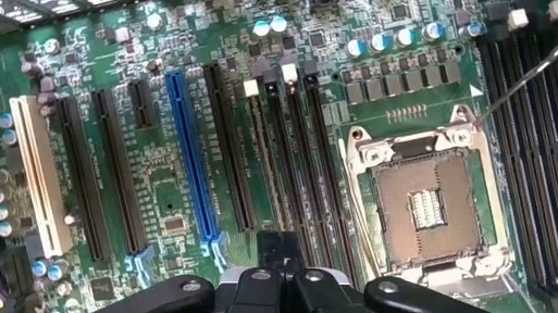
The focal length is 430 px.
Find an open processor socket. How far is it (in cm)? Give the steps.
Pixel: (426, 205)
Edges: (360, 222), (498, 195)
Span in pixels = sqrt((498 - 360)^2 + (222 - 195)^2) = 141 px
Physical span: about 7.4 cm
Depth = focal length * physical span / span in pixels = 430 * 7.4 / 141 = 22.6 cm
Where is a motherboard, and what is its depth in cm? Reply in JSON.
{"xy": [170, 215], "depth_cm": 23.5}
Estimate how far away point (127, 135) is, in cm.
23.5
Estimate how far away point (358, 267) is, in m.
0.229
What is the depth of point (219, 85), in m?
0.222
